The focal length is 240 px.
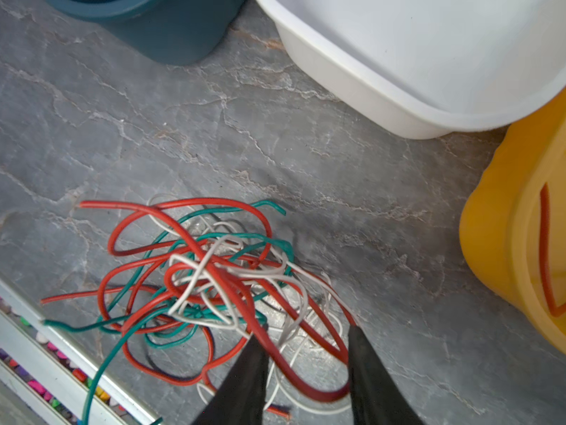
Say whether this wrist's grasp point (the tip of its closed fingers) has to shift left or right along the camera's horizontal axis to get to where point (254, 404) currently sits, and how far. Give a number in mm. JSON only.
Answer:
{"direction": "left", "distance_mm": 17}

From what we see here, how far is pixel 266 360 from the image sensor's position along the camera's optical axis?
8.4 centimetres

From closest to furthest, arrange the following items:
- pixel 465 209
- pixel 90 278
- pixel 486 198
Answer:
pixel 486 198 → pixel 465 209 → pixel 90 278

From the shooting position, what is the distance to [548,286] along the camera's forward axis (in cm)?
13.4

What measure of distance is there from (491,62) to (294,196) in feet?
0.505

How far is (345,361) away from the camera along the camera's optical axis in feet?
0.242

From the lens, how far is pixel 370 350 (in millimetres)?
72

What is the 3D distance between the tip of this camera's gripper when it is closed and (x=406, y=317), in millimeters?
103

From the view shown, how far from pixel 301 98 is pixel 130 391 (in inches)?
9.55

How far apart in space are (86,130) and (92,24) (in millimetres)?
76

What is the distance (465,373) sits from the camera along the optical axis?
154 mm

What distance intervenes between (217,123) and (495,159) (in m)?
0.189

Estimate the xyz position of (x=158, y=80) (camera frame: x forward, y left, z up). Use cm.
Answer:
(18.6, 9.2, 9.3)

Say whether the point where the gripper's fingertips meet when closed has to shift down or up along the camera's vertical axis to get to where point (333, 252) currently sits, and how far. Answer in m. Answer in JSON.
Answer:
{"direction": "up", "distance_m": 0.021}

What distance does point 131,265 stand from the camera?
0.597 feet

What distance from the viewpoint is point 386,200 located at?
0.524ft

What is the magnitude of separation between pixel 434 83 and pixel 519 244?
112mm

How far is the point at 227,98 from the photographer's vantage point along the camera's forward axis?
0.581 ft

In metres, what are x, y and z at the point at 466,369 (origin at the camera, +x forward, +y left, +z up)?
(0.154, -0.126, -0.101)

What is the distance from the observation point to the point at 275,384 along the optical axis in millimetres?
177

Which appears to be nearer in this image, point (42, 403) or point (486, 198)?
point (486, 198)

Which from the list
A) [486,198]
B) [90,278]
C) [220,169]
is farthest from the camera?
[90,278]

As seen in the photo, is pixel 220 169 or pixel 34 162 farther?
pixel 34 162

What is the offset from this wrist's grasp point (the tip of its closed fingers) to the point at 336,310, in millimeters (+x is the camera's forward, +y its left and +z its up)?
(72, -30, -17)

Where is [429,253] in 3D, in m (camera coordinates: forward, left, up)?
(0.156, -0.102, -0.027)

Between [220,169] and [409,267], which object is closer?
[409,267]

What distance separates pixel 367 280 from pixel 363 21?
169mm
